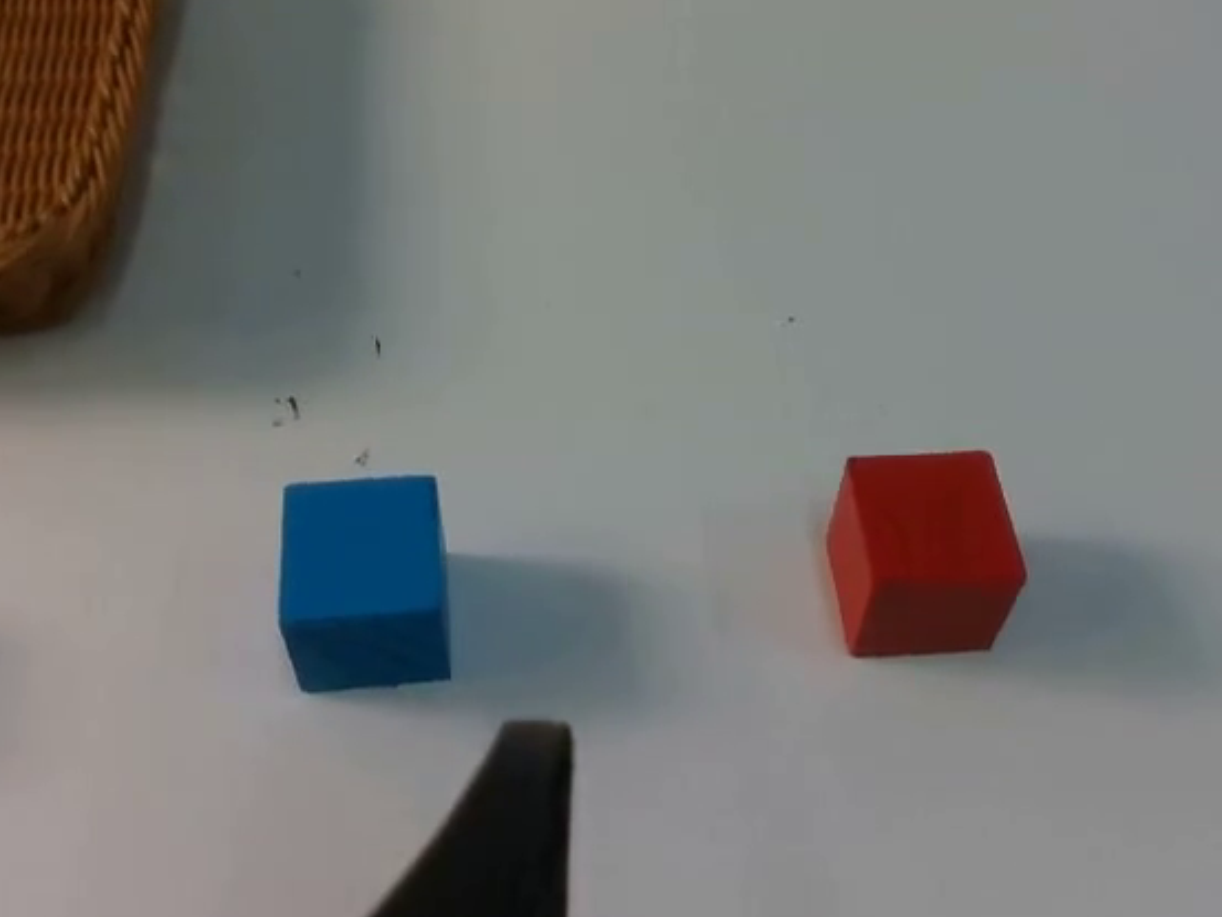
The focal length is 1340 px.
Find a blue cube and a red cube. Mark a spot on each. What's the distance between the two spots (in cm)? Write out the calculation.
Blue cube: pixel (365, 546), depth ≈ 42.3 cm
Red cube: pixel (924, 551), depth ≈ 42.5 cm
Difference across the image ≈ 17.6 cm
Depth difference = 42.5 − 42.3 = 0.2 cm
Distance = √(difference across the image² + depth difference²) = √(17.6² + 0.2²) = 17.6 cm
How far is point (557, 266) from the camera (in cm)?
56.7
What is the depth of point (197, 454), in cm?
50.5
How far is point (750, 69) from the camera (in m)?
0.647
